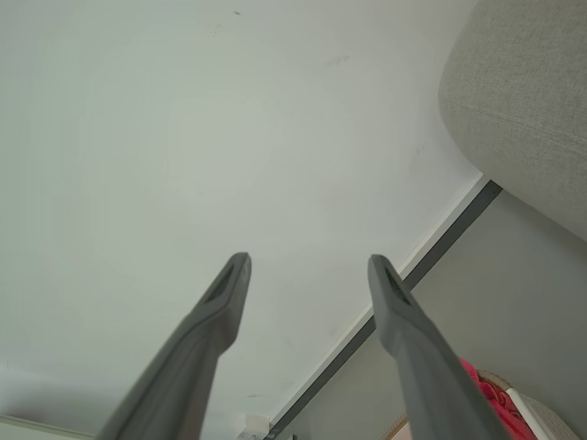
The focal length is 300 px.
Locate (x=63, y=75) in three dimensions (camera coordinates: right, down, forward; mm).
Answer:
(-359, -225, 485)

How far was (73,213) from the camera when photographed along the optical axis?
59.5 centimetres

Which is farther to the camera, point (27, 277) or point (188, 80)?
point (27, 277)

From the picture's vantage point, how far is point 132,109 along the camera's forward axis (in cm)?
51.3

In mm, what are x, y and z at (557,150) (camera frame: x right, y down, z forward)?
(195, -53, 206)

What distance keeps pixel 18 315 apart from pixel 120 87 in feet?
2.059

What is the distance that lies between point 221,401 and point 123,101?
875mm

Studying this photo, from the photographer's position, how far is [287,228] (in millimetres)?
630

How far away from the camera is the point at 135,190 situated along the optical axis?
0.579 meters

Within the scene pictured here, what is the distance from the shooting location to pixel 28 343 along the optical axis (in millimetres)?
758

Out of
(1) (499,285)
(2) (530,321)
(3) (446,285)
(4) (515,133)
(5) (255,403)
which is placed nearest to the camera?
(4) (515,133)

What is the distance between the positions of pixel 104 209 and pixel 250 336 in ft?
1.485

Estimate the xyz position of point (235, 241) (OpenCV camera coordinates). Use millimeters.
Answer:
(-124, 45, 639)

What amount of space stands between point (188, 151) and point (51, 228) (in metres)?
0.333

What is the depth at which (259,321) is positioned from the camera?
0.754 m

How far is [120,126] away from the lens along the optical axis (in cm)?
52.5

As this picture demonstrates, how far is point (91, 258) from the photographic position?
645 mm

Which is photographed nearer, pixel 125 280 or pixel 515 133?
pixel 515 133

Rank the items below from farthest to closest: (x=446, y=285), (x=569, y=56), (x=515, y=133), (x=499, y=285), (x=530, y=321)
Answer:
1. (x=446, y=285)
2. (x=499, y=285)
3. (x=530, y=321)
4. (x=515, y=133)
5. (x=569, y=56)

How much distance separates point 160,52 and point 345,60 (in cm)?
28.5

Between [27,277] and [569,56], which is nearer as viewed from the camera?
[569,56]

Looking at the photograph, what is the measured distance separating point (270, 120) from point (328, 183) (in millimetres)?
157

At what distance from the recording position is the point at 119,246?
634mm
